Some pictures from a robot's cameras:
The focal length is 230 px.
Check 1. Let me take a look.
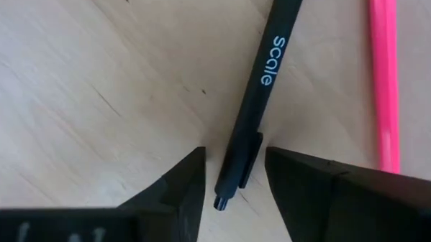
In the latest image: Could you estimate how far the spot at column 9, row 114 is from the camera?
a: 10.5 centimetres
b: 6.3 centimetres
a
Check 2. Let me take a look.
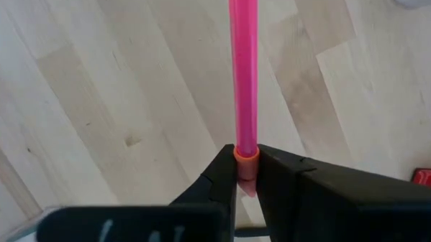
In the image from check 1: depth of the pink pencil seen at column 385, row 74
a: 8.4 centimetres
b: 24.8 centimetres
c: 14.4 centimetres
a
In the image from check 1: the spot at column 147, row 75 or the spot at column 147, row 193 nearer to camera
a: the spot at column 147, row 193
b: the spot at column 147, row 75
a
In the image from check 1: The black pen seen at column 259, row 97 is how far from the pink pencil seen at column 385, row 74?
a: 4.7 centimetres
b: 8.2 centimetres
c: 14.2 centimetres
a
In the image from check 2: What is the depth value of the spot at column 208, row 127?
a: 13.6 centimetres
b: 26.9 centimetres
b
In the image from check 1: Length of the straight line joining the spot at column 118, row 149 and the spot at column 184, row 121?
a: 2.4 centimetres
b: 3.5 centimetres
b
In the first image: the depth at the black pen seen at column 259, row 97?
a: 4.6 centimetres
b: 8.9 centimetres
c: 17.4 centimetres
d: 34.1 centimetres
b
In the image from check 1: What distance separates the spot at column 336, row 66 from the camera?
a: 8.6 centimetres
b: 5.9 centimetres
a
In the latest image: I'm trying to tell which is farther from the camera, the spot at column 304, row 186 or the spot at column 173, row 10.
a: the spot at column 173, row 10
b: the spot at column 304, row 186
a
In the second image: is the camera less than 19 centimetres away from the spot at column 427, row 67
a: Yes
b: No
b
